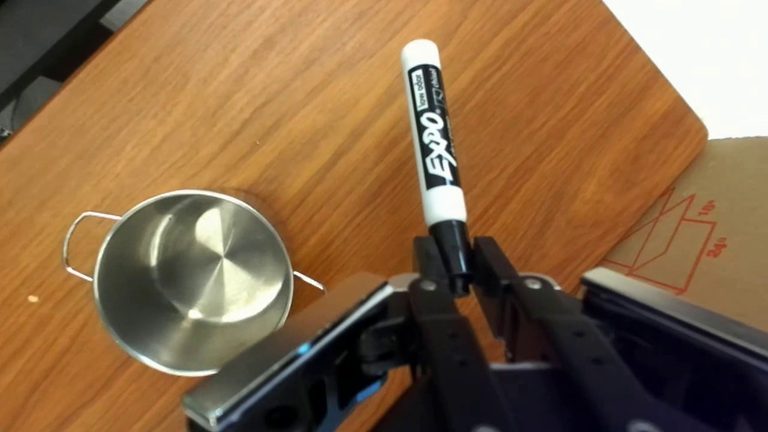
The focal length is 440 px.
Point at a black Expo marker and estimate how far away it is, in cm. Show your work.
Location: (441, 191)
Edges: (418, 171), (457, 164)
Apparent size = √((457 − 418)² + (171 − 164)²) = 40 px
Real size ≈ 1.7 cm
Depth = focal length × real size / apparent size = 440 × 1.7 / 40 = 18.7 cm
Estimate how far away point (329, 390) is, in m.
0.095
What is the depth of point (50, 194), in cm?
27.5
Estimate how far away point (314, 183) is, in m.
0.298
